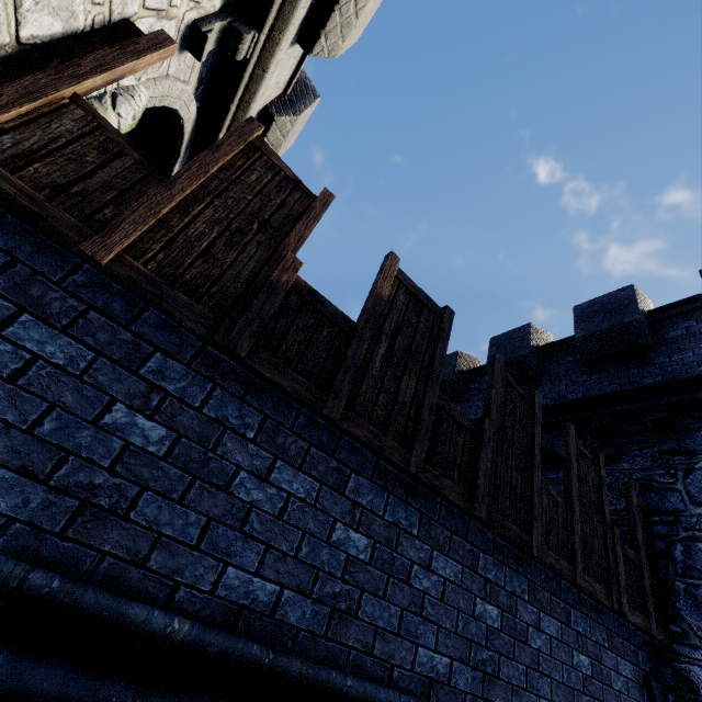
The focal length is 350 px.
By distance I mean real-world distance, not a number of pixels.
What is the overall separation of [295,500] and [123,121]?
3.98 metres

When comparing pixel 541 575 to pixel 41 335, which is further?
pixel 541 575

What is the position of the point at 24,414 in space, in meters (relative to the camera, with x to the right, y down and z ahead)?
(-1.84, 0.36, 1.98)

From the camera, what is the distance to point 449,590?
338 centimetres

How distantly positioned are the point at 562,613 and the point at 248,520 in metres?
4.29

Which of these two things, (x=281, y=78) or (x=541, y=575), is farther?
(x=281, y=78)

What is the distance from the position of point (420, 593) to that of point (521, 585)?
5.44 ft

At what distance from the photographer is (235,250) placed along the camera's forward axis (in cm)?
287

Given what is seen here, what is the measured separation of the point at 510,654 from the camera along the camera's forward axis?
359cm

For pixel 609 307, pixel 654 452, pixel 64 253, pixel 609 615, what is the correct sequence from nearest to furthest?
pixel 64 253, pixel 609 615, pixel 654 452, pixel 609 307

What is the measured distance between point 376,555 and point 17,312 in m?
3.13

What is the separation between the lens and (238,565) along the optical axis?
7.79ft

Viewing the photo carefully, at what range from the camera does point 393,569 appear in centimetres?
308

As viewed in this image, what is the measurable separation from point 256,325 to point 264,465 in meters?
1.08

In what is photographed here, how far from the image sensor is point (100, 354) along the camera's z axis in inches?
90.0

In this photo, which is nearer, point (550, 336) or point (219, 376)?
point (219, 376)

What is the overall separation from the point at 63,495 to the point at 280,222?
2573 millimetres

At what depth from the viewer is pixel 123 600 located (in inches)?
76.4

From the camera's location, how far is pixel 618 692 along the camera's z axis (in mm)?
4484

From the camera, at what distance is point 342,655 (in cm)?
260

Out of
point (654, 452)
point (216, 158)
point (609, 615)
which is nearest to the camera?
point (216, 158)

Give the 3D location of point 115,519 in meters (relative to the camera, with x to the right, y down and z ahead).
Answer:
(-1.39, 0.99, 2.07)

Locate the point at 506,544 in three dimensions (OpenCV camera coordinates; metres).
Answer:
(1.81, 2.26, 4.09)
